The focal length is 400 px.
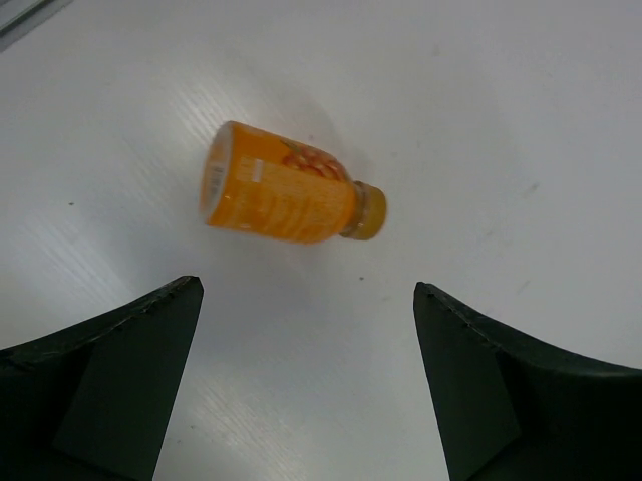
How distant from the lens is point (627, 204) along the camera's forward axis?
36.0 centimetres

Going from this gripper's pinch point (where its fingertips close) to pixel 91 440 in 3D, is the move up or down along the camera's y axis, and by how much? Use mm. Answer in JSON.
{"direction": "down", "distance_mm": 24}

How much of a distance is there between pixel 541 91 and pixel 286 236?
24.6cm

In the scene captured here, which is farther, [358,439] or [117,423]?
[358,439]

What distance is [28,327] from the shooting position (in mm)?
264

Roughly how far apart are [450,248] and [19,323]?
0.321m

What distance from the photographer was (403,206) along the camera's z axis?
310mm

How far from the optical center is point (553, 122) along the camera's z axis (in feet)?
1.068

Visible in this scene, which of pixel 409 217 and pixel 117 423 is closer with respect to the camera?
pixel 117 423

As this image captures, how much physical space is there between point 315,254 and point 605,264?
11.04 inches

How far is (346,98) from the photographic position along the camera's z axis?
28.3cm

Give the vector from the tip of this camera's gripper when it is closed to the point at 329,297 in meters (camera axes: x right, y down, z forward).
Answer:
(0.013, 0.025, 0.160)

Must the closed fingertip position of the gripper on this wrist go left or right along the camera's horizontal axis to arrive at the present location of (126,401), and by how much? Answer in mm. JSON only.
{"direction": "left", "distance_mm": 42}

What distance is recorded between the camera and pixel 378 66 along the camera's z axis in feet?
0.933

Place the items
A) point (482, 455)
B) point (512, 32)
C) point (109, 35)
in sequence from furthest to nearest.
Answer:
point (512, 32) > point (109, 35) > point (482, 455)

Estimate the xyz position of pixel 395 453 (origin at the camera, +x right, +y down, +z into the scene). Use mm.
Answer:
(68, 189, 353)

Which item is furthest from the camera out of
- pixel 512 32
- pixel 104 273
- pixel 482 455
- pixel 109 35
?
pixel 512 32

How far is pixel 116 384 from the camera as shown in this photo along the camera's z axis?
0.091 meters

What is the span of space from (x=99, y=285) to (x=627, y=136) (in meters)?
0.448

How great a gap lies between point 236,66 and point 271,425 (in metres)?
0.273

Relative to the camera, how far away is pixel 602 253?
0.364 metres

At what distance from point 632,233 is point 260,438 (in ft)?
1.264

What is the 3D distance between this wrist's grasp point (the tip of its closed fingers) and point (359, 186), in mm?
132

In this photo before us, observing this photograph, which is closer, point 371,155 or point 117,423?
point 117,423

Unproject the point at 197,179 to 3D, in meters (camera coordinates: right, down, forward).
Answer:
(-0.085, -0.045, 0.271)

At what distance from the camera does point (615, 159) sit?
0.347 metres

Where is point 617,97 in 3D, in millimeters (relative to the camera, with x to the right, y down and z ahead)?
(255, -126, 335)
